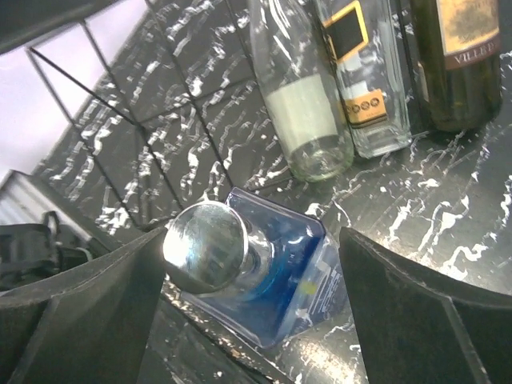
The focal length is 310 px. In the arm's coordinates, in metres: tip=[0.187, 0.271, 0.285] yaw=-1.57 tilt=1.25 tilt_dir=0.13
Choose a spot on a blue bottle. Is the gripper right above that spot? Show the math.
Blue bottle: at (280, 288)
Spot straight below the gripper: (253, 236)
Gap right in the image ≈ 0.013 m
Gap up in the image ≈ -0.024 m
Image right, in the arm's axes = (cos(yaw), sin(yaw)) = (cos(-1.57), sin(-1.57)) = (0.001, -1.000)
Image up, in the arm's axes = (-sin(yaw), cos(yaw)) = (1.000, 0.001)
Move = gap right × image right + gap up × image up = 0.013 × (0.001, -1.000) + (-0.024) × (1.000, 0.001) = (-0.024, -0.013) m
Goal = tip + move = (0.187, 0.271) + (-0.024, -0.013) = (0.163, 0.258) m
Length of the move = √((-0.024)² + (-0.013)²) = 0.027 m
Lined up (within 0.02 m)? 0.027 ≥ 0.02, so no
